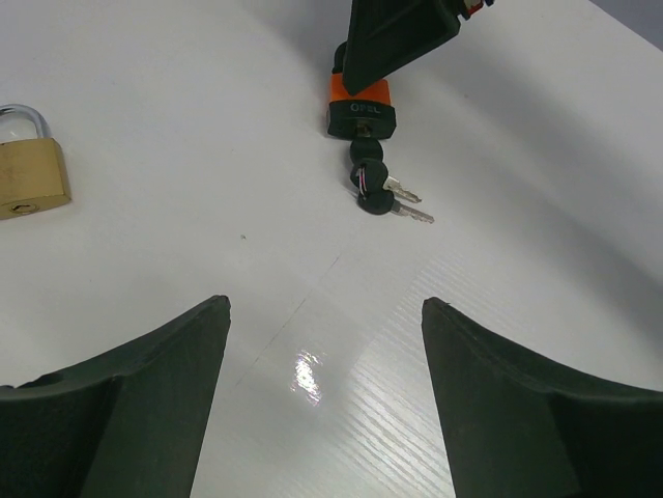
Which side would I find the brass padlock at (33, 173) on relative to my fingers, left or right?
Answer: Hmm, left.
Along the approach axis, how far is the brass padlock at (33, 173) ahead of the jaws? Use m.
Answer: That'd be 0.104 m.
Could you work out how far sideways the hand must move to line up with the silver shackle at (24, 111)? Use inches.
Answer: Roughly 7.7 in left.
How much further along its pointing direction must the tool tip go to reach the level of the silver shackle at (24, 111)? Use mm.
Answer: 153 mm in the pointing direction.
